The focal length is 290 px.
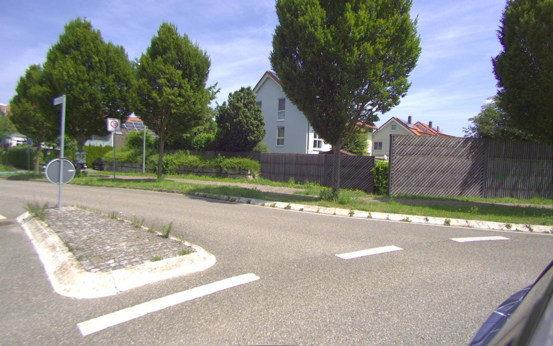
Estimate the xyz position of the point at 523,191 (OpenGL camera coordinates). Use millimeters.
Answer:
(12648, -1066, -14437)

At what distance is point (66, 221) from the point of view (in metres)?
5.68

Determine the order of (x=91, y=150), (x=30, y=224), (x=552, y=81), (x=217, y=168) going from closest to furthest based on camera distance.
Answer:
(x=30, y=224), (x=552, y=81), (x=217, y=168), (x=91, y=150)

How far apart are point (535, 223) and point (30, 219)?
12.2 metres

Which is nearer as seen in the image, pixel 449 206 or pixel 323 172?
pixel 449 206

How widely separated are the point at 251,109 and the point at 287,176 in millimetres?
5210

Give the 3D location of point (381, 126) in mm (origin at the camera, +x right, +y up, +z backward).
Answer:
(16428, 6306, -43095)

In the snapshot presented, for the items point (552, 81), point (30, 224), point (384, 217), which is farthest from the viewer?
point (552, 81)

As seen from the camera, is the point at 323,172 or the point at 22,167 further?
the point at 22,167

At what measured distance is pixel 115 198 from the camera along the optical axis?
10.2 m

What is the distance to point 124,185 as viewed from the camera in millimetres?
14197

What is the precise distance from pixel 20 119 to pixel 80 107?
31.1 feet

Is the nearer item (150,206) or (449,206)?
(150,206)

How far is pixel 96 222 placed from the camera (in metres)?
5.61

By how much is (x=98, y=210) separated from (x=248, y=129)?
13.2 metres

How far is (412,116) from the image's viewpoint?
147ft

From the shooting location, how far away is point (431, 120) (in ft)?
157

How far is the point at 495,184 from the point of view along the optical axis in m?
14.2

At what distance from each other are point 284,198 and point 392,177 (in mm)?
6346

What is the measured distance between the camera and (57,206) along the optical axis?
27.0 ft

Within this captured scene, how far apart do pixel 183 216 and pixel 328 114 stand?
5.66 m

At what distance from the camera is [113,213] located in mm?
7510

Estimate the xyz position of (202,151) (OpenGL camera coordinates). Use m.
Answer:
(-5.67, 1.43, -22.94)
